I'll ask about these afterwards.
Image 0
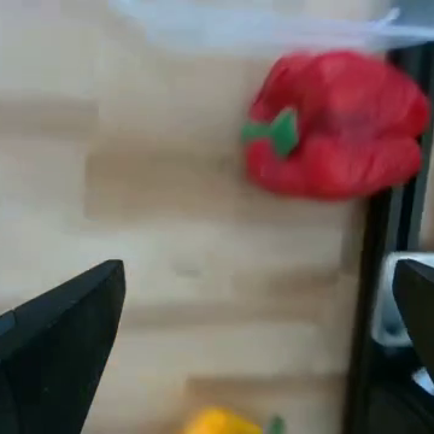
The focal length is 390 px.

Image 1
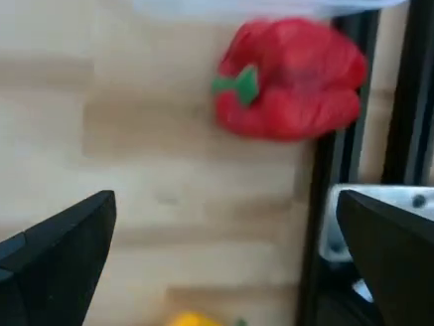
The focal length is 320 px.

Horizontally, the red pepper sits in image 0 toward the right.
